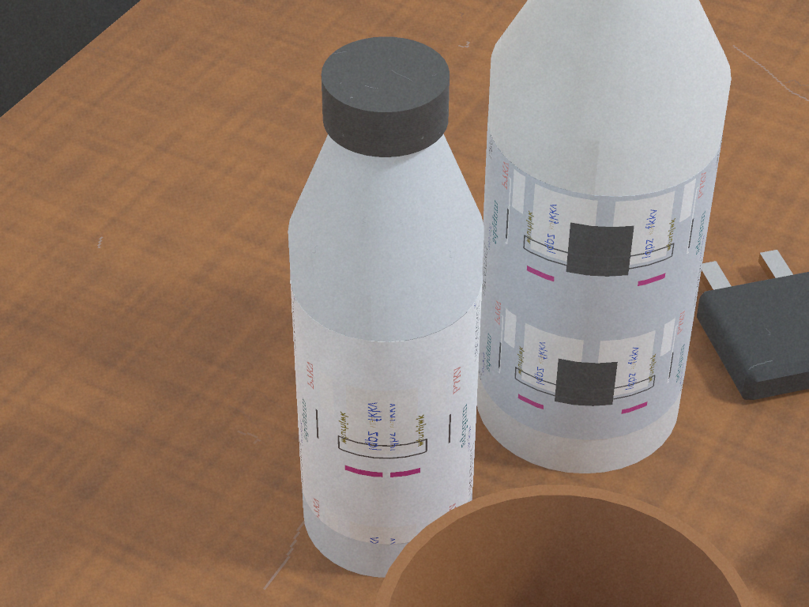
Measured from the camera, the spot at column 498, row 1 sits behind the spot at column 639, row 236 by ten inches.
Relative to the camera, the bottle near column 385, row 308 sits at a depth of seventeen inches.
The spot at column 495, row 201 lies at roughly nineteen inches from the camera.
The scene depth at the spot at column 701, row 291 is twenty-three inches.
Of the pair the spot at column 675, row 192 and the spot at column 296, row 459, the one farther out is the spot at column 296, row 459.
